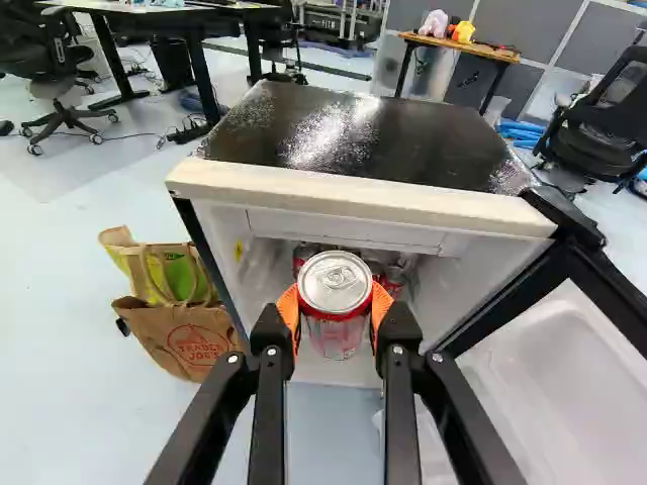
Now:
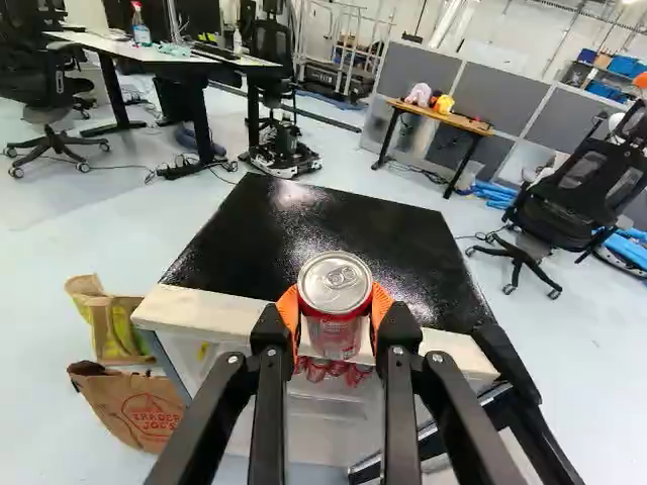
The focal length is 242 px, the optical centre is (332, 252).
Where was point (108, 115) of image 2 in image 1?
[112, 88]
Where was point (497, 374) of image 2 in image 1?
[554, 226]
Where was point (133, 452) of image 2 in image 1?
[181, 382]
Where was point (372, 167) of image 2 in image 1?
hidden
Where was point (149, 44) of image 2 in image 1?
[140, 1]
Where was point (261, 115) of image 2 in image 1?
[263, 70]
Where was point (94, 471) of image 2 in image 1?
[148, 401]
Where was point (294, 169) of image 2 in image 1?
hidden
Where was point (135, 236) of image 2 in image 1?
[156, 199]
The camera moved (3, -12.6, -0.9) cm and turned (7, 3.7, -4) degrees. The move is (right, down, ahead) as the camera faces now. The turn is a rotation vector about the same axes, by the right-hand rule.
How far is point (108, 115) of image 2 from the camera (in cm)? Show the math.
Same point in image 1: (112, 88)
Lens distortion: too large to triangulate
Depth by eye ≈ 261.2 cm
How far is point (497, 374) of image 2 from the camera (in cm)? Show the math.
Same point in image 1: (554, 226)
Lens distortion: small
With the camera's turn undone = (554, 226) rotated by (-7, -3.7, 4) degrees = (527, 270)
Disparity in y = 270 − 374 = -104 px
Pixels from centre = 270 − 252 = 18 px
Depth = (focal length × move down − pixels from centre × move ahead) / disparity = (242 × (-12.6) − 18 × (-0.9)) / (-104) = (-3049.2 − (-16.2)) / (-104) = -3033 / (-104) = 29.2 cm
